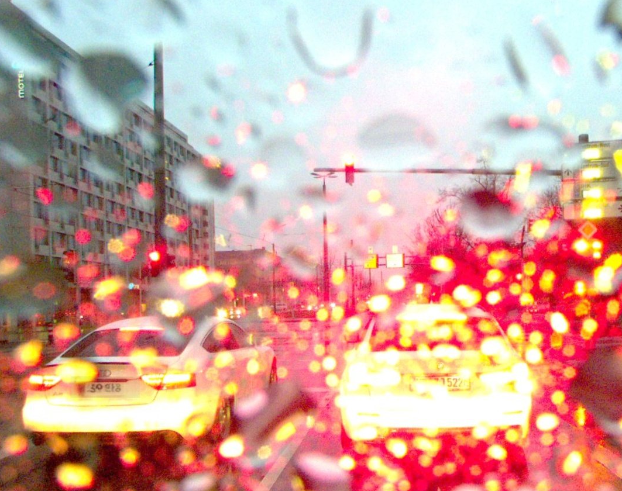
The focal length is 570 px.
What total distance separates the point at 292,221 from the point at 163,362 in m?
44.4

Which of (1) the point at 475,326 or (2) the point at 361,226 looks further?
(2) the point at 361,226

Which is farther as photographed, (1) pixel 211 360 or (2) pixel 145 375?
(1) pixel 211 360

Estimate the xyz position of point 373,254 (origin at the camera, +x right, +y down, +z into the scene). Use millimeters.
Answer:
(7938, 1207, 69165)

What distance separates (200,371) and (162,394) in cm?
41

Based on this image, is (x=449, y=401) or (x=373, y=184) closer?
(x=449, y=401)

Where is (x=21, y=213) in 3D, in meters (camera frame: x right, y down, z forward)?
(-29.40, -2.94, 64.56)

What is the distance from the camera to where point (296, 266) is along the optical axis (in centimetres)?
4969

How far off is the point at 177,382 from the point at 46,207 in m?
68.0

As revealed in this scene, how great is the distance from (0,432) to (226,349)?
86.5 inches

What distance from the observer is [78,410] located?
5.39 metres

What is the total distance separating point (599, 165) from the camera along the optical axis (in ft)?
50.4

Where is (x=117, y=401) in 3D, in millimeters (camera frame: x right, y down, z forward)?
(-1729, 1422, 5393)

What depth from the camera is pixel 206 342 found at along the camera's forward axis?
19.3ft

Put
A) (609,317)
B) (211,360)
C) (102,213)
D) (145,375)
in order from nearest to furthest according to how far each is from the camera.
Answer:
(145,375)
(211,360)
(609,317)
(102,213)

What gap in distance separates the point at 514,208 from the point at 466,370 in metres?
12.5

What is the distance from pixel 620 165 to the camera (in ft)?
49.8

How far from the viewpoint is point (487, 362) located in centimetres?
473

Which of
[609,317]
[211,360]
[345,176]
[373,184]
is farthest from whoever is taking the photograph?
[373,184]

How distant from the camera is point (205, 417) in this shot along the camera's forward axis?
5.56 metres

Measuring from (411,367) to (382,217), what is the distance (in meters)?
64.9

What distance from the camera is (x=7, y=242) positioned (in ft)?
210

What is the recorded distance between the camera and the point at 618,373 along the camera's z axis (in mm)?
9477
